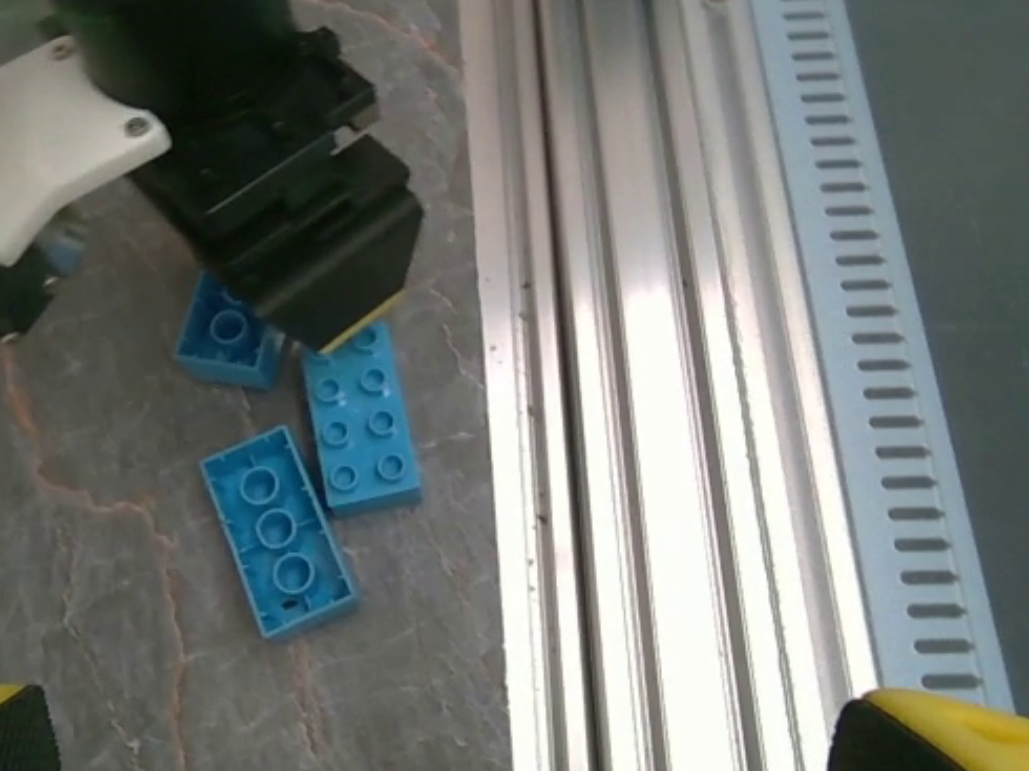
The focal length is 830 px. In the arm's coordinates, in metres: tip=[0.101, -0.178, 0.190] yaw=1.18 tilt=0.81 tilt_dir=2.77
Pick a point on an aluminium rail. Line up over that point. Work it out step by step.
Aluminium rail: pixel (654, 419)
Going straight down, the gripper lands at: (463, 727)
Offset right in the picture ≈ 0.072 m
Offset up in the picture ≈ 0.104 m
Picture right, in the arm's axes = (cos(yaw), sin(yaw)) = (cos(1.18), sin(1.18)) = (0.381, 0.925)
Picture up, in the arm's axes = (-sin(yaw), cos(yaw)) = (-0.925, 0.381)
Move = offset right · picture right + offset up · picture up = 0.072 · (0.381, 0.925) + 0.104 · (-0.925, 0.381) = (-0.069, 0.106) m
Goal = tip + move = (0.101, -0.178) + (-0.069, 0.106) = (0.032, -0.072) m
Distance to move = √((-0.069)² + 0.106²) = 0.126 m
Lined up before moving (within 0.02 m)? 0.126 ≥ 0.02, so no
